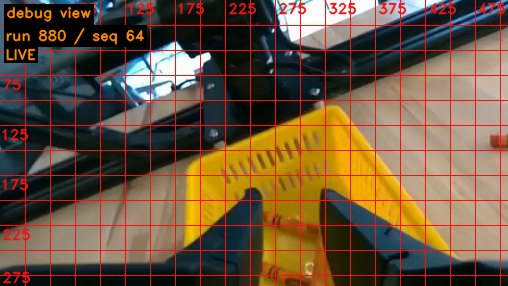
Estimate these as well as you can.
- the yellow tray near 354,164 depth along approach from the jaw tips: 8 centimetres
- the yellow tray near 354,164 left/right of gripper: right
